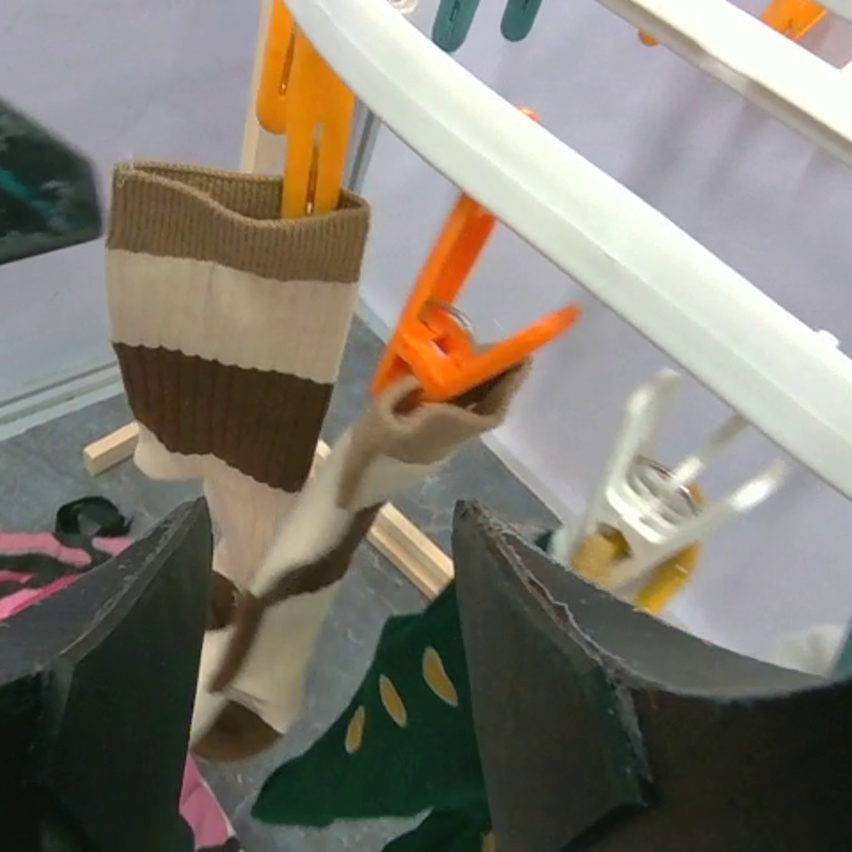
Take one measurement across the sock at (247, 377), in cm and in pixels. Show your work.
Actual size ≈ 6.9 cm
Opposite edges: (117, 356), (331, 392)
Size in pixels = √((331 - 117)² + (392 - 356)²) = 217 px
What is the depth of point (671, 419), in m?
0.592
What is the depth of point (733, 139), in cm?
48.7
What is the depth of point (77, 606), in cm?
9.2
